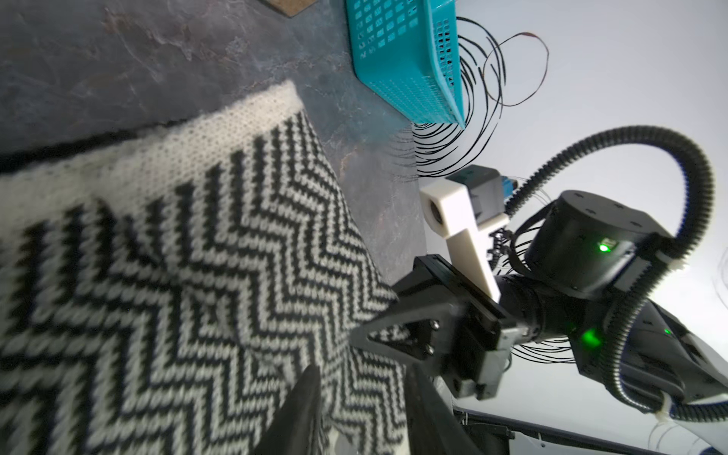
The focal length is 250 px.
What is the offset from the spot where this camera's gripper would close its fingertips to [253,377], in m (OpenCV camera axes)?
(-0.057, 0.022, 0.038)

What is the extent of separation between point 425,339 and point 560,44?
58.6 centimetres

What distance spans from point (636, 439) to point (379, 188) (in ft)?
2.602

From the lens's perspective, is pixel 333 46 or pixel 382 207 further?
pixel 382 207

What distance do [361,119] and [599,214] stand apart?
25.9 centimetres

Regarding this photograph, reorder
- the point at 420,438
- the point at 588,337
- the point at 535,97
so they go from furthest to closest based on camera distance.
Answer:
the point at 535,97, the point at 588,337, the point at 420,438

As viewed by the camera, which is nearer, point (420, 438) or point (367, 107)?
point (420, 438)

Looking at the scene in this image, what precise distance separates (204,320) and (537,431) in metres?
0.881

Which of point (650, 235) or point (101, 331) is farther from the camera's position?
point (650, 235)

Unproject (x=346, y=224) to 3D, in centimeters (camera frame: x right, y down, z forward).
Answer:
(-0.9, -0.3, 15.3)

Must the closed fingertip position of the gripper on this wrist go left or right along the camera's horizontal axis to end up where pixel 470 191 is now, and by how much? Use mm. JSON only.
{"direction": "right", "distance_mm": 69}

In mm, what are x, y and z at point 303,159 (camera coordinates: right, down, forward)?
(-33, -37, 143)

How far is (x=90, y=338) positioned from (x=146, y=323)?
15 millimetres

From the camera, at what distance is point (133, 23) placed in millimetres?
118

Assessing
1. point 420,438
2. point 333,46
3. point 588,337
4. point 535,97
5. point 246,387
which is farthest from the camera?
point 535,97

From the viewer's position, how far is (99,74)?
0.351ft

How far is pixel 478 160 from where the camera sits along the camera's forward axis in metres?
0.573

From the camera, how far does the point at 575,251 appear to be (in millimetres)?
175

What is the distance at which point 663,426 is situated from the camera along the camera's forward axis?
1.771 feet

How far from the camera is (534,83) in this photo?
0.501 m

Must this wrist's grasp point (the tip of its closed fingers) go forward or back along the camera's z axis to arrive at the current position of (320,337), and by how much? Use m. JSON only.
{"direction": "forward", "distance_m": 0.044}

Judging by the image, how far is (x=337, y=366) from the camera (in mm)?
155

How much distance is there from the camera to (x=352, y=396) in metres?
0.167

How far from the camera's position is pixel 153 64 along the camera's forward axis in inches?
4.90

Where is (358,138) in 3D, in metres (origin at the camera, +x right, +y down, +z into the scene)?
(-0.004, -0.107, 0.320)

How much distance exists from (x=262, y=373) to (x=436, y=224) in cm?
13.6

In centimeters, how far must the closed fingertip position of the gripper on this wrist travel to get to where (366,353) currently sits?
8.4
